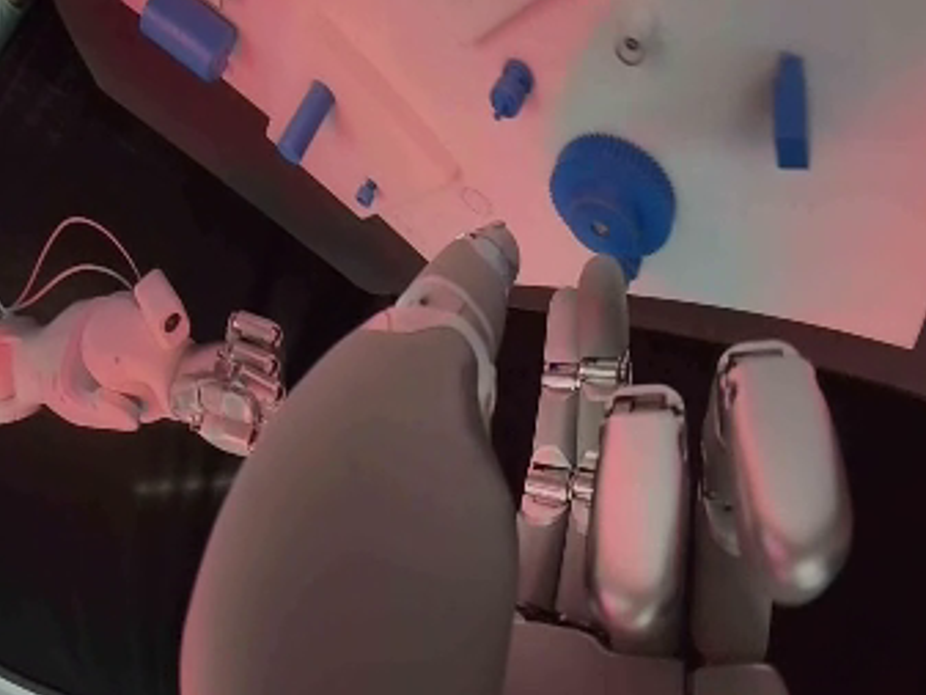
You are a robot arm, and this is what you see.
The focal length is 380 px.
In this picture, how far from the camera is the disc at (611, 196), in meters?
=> 0.156 m
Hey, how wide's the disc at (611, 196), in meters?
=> 0.060 m
